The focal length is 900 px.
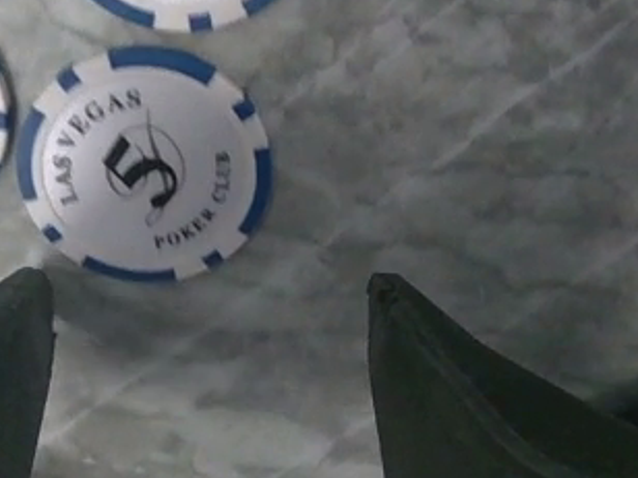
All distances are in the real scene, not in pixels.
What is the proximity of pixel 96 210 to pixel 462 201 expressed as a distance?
0.06 metres

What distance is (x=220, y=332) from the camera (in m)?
0.16

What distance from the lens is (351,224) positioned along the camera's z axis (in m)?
0.15

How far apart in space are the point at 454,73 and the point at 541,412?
65 mm

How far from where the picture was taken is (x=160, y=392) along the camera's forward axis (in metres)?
0.16

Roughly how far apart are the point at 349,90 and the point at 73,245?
0.05 meters

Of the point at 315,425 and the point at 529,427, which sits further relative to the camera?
the point at 315,425

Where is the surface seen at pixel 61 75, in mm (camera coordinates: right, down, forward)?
(-39, -25, 133)

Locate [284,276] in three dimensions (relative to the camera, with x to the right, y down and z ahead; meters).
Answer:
(-0.006, 0.006, 0.154)

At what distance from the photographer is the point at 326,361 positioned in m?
0.16

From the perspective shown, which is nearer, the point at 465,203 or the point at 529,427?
the point at 529,427

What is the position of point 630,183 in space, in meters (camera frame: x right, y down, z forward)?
(0.051, -0.009, 0.152)

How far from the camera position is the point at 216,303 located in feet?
0.51

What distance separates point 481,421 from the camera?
0.09 meters

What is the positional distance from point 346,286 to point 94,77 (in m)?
0.06

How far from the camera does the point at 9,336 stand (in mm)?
119

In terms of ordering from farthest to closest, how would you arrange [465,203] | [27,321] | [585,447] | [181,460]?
[181,460] > [465,203] > [27,321] > [585,447]

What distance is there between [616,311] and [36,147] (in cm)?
10.4

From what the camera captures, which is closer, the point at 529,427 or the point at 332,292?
the point at 529,427

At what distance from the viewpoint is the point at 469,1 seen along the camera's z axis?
5.28 inches

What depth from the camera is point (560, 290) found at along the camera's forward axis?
6.34 inches

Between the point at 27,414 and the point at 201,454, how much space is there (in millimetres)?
48

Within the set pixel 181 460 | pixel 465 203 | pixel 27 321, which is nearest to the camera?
pixel 27 321
